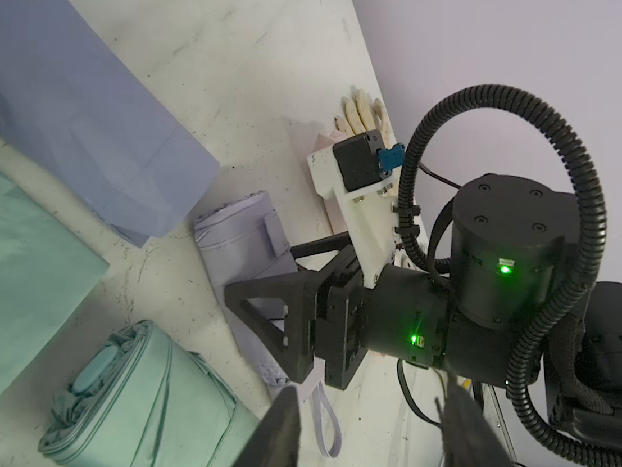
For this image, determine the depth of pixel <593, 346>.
Around 17.9 cm.

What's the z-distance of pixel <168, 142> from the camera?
Around 26.6 cm.

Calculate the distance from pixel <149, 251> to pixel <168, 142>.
Around 6.8 cm.

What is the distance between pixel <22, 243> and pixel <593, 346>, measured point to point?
Around 29.2 cm.

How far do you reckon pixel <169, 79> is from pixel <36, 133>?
Around 11.0 cm.

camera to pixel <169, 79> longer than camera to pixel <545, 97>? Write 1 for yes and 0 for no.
0

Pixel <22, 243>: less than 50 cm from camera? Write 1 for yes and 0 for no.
1

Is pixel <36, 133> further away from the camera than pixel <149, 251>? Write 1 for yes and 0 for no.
0

